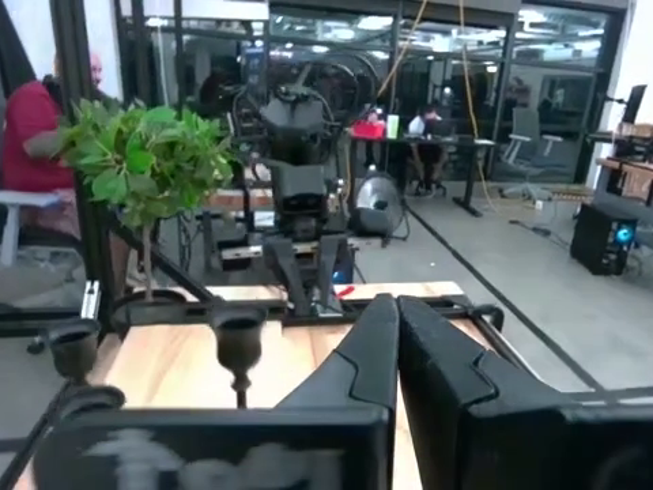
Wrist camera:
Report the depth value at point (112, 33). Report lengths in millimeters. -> 3864 mm.
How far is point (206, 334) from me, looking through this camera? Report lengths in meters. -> 0.593 m.
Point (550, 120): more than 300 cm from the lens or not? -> Yes.
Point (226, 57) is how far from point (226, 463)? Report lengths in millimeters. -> 4808 mm.
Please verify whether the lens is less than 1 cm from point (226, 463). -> No.
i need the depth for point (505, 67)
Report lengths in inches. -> 191.9 in.
